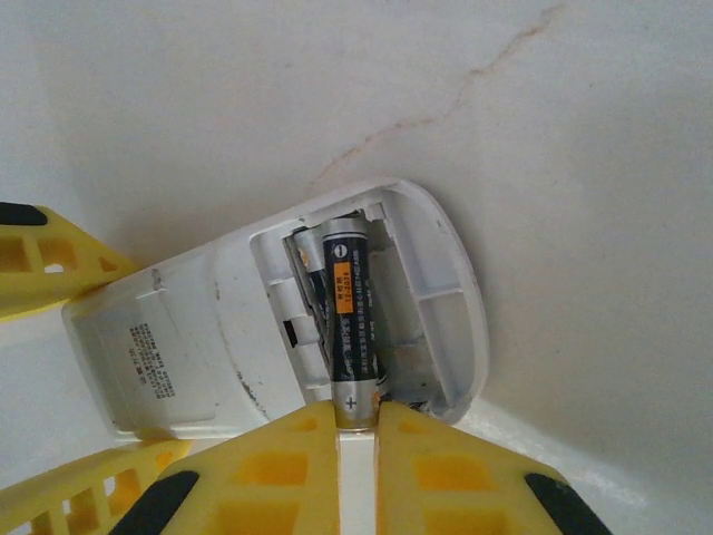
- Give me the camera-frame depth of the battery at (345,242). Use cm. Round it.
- About 9 cm.
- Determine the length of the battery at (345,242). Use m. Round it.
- That's around 0.04 m.
